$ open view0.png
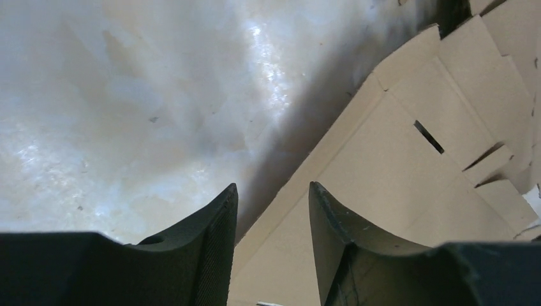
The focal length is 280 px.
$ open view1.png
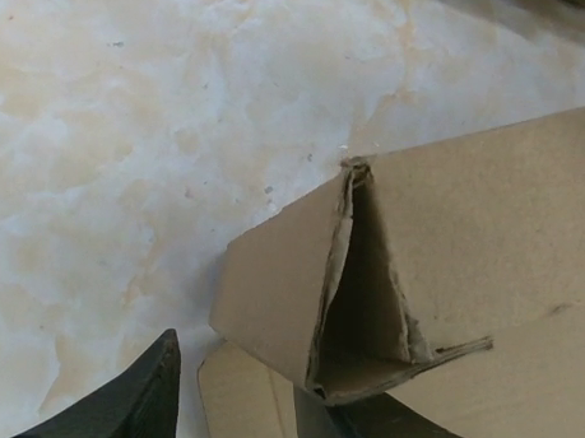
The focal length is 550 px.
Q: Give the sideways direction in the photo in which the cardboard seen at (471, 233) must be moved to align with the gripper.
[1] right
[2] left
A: [2] left
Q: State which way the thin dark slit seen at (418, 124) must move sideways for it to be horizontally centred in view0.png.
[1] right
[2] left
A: [2] left
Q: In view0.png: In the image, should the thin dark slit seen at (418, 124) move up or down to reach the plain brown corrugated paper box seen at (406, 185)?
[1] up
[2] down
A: [2] down
